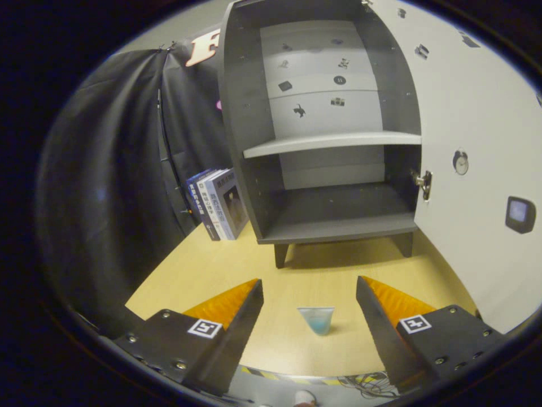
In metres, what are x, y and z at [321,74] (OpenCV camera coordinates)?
(0.125, -0.465, 0.424)

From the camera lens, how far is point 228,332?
2.80 inches

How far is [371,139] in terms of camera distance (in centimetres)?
24.7

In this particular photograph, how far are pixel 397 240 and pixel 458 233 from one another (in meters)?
0.268

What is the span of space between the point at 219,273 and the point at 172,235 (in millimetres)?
575

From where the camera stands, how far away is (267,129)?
47.7cm

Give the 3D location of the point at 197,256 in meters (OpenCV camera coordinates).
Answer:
(-0.257, 0.196, 0.570)

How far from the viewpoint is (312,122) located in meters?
0.507

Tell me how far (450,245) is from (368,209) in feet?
0.744

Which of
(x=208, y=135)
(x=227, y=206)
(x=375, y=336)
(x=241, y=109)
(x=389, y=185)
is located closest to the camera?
(x=375, y=336)

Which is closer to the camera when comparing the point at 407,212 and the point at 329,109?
the point at 407,212

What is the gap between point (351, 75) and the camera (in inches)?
15.74

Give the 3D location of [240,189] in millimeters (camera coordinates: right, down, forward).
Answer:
(-56, -30, 337)

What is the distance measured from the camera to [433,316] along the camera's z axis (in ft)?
0.154

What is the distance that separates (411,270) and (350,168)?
0.388 m

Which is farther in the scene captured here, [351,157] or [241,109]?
[351,157]

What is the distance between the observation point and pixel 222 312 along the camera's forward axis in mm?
90

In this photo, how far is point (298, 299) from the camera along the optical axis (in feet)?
1.093

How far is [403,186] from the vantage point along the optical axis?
1.204 ft

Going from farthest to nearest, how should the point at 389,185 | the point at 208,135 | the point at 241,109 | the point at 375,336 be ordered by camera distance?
the point at 208,135 > the point at 389,185 > the point at 241,109 > the point at 375,336

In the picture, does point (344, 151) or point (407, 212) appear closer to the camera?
point (407, 212)

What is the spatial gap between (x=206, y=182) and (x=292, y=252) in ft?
1.121

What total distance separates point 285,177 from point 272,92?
1.075 feet
